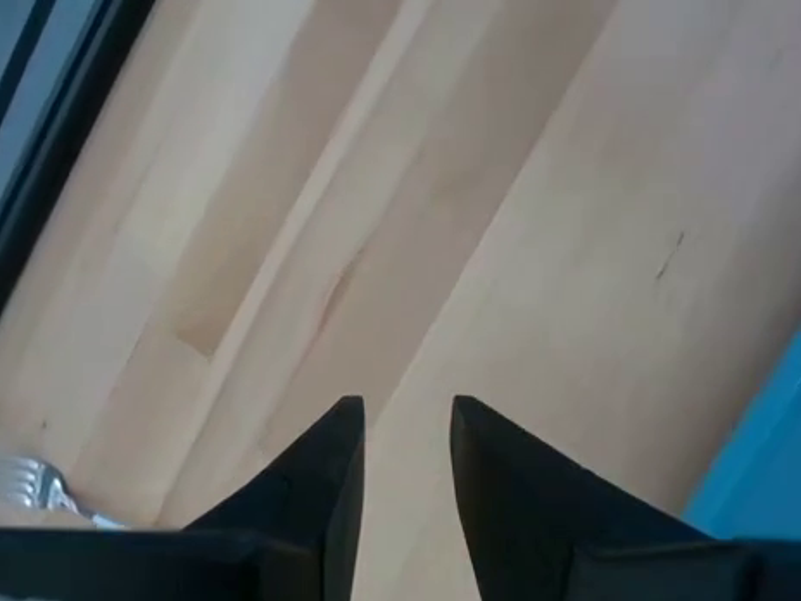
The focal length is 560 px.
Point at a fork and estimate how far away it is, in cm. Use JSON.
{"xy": [18, 480], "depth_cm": 33.4}
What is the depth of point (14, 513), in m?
0.333
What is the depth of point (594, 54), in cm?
24.9
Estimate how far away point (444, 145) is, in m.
0.267
